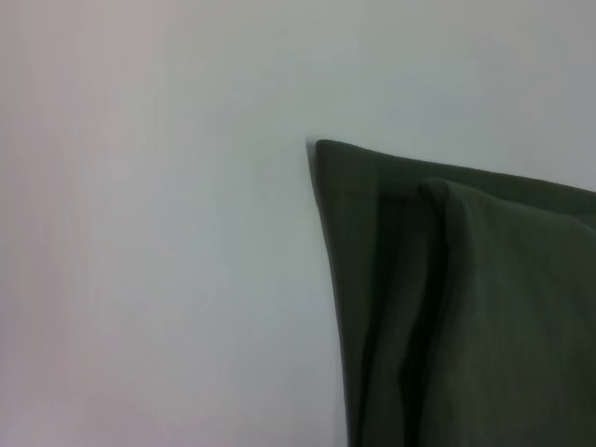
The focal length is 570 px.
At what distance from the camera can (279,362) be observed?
187mm

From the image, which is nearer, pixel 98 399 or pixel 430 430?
pixel 98 399

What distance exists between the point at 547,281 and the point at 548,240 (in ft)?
0.066

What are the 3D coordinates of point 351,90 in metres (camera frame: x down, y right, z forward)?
(-0.058, 0.025, 0.242)

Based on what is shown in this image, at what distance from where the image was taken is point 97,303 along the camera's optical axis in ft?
0.530

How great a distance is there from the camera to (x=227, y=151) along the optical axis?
200 mm

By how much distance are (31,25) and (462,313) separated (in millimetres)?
180

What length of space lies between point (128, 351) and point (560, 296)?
19.8 centimetres

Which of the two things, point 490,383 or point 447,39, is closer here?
point 490,383

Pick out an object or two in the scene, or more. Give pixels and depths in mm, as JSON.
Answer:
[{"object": "shirt", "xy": [466, 307], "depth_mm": 222}]

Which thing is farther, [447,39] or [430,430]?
[447,39]

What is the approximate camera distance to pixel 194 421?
0.546ft

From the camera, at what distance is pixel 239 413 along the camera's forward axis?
17.4 centimetres

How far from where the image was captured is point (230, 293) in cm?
18.4

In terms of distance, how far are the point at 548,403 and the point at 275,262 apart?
0.451 feet

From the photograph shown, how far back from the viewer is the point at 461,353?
21.6cm

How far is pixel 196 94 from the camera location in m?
0.200

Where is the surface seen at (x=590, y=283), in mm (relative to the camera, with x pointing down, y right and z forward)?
(27, 144, 276)
